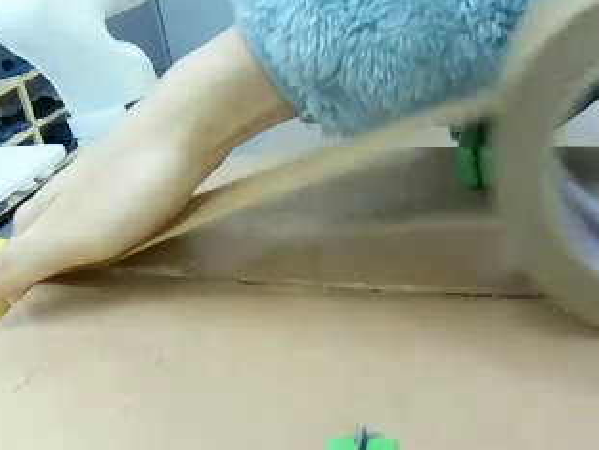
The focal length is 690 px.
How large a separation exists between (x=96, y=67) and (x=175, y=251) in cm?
46.7

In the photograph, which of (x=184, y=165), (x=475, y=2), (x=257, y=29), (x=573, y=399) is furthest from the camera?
(x=184, y=165)

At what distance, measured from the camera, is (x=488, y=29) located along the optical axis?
204 millimetres

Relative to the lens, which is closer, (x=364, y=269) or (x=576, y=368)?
(x=576, y=368)

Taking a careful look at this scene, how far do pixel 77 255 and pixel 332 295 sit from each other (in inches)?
4.09

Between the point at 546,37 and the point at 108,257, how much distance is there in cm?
18.3

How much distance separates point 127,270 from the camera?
288mm

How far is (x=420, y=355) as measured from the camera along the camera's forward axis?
8.16 inches

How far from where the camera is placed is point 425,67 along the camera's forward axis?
21.6 centimetres

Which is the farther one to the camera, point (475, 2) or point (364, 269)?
point (364, 269)

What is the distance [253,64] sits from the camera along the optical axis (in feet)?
0.801

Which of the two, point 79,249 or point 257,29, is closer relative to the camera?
point 257,29

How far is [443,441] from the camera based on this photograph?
0.570ft

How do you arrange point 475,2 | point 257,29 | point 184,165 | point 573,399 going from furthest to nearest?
1. point 184,165
2. point 257,29
3. point 475,2
4. point 573,399

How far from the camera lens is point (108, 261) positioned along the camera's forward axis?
29.5 cm

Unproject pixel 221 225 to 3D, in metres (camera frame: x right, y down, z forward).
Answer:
(-0.035, 0.000, 0.306)

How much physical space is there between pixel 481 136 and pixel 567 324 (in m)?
0.108

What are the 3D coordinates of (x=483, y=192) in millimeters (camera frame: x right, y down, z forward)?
(78, -15, 284)

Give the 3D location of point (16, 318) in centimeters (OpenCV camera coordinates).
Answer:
(-11.9, 3.7, 26.9)

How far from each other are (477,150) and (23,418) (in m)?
0.211

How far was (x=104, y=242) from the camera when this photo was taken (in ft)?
0.854

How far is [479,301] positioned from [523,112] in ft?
0.256

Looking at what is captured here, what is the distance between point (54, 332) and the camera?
25.5 cm
